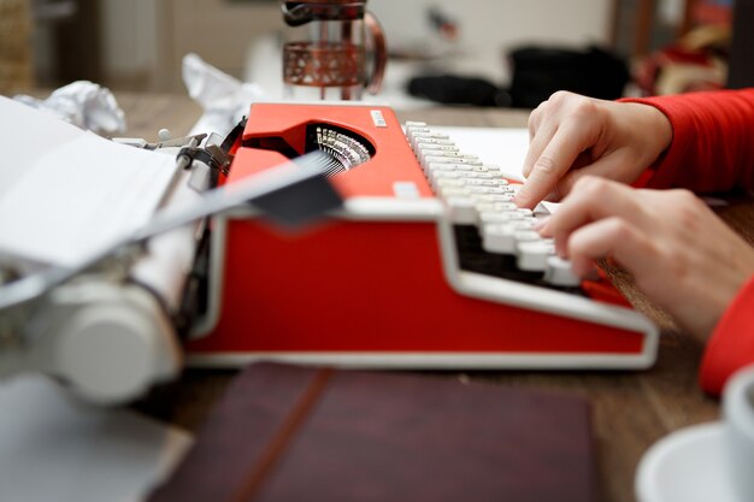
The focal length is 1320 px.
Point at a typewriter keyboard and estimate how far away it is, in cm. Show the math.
Location: (488, 216)
Edges: (406, 123), (572, 291)
Size in pixels = sqrt((572 - 406)^2 + (291 - 123)^2) = 236 px
Actual size: about 15.9 cm
Distance = focal length * actual size / size in pixels = 1320 * 15.9 / 236 = 88.9 cm
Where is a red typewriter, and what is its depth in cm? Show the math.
Location: (401, 263)
Edges: (217, 219), (654, 328)
Size in pixels = sqrt((654 - 217)^2 + (328 - 219)^2) = 450 px
Actual size: about 27.9 cm
Distance = focal length * actual size / size in pixels = 1320 * 27.9 / 450 = 81.8 cm
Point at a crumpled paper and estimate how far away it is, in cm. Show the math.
Location: (82, 106)
Edges: (13, 96), (124, 116)
Size in pixels = sqrt((124 - 13)^2 + (116 - 96)^2) = 113 px
Actual size: about 10.6 cm
Distance = focal length * actual size / size in pixels = 1320 * 10.6 / 113 = 123.8 cm
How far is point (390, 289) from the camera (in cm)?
80.6
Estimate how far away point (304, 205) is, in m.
0.746
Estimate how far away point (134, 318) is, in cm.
71.8
